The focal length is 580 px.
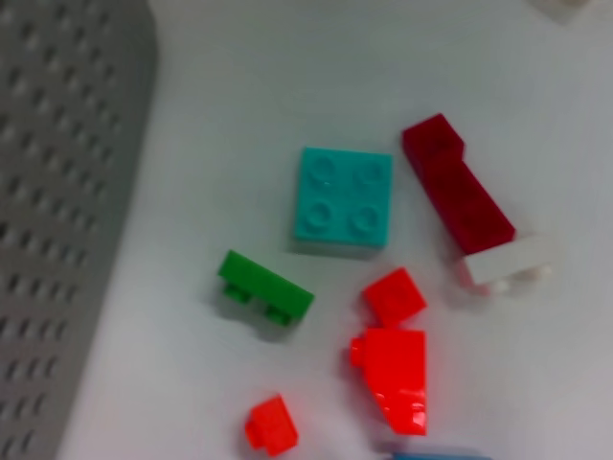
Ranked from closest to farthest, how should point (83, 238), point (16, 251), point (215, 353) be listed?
point (16, 251) < point (83, 238) < point (215, 353)

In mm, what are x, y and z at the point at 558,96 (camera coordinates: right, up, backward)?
(93, 49, -212)

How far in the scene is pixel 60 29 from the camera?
135mm

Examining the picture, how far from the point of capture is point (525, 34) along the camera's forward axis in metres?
0.22

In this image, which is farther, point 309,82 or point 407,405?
point 309,82

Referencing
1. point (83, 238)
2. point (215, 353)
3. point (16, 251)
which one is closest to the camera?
point (16, 251)

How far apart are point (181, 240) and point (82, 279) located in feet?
0.14

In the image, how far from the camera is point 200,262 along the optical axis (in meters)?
0.20

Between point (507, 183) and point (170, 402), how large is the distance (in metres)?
0.14

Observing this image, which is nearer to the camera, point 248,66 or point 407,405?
point 407,405

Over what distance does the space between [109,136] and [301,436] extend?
113 mm

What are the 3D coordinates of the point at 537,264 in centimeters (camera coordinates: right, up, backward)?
(7.6, -1.0, -18.7)

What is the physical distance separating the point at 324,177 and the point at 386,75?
48mm

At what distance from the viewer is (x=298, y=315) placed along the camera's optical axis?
18.7 centimetres

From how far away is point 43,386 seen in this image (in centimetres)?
16.0

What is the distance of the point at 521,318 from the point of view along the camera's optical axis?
0.20m

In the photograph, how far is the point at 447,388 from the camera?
19.6 centimetres

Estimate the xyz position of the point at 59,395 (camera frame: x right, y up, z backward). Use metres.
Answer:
(-0.070, -0.047, -0.173)

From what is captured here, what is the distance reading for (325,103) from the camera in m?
0.21

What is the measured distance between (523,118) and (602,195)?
0.126 feet

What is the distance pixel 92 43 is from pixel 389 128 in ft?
0.34

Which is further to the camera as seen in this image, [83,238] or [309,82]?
[309,82]

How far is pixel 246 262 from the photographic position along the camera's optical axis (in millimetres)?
190
